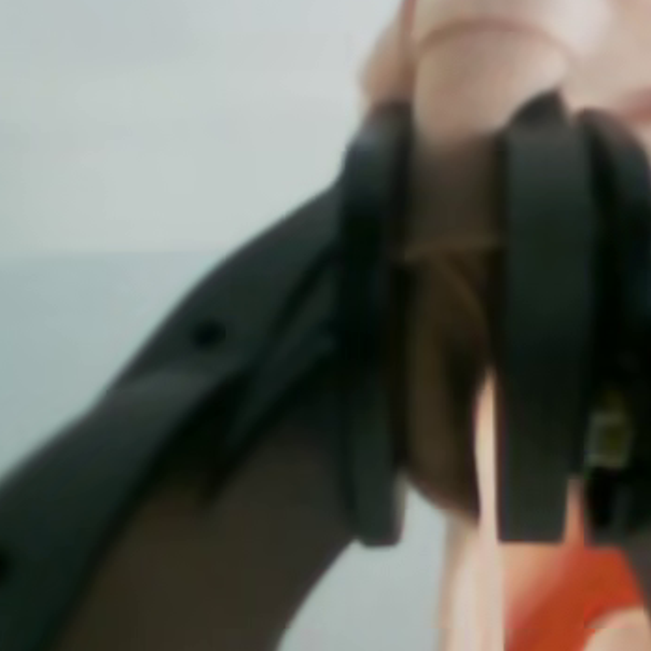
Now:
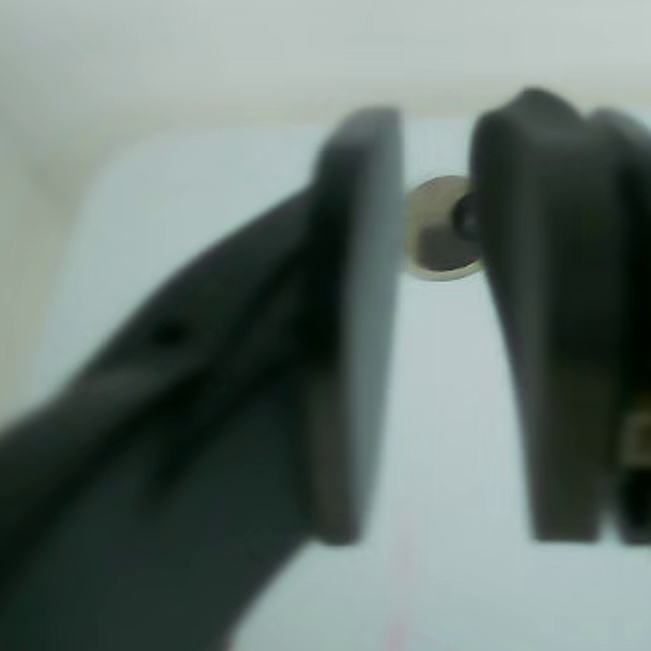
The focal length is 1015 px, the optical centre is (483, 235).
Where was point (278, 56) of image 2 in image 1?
[183, 179]
